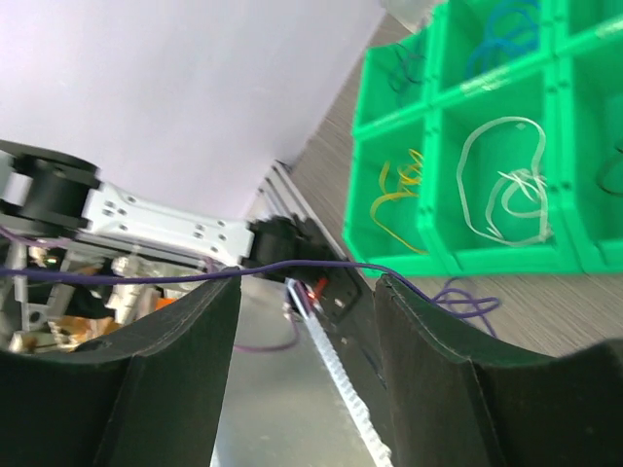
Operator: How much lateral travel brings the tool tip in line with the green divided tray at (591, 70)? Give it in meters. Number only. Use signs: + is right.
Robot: 0.230
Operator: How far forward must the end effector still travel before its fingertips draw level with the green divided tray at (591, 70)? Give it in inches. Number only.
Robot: 8.7
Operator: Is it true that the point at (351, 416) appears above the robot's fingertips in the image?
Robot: no
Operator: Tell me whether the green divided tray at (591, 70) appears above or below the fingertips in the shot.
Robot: above
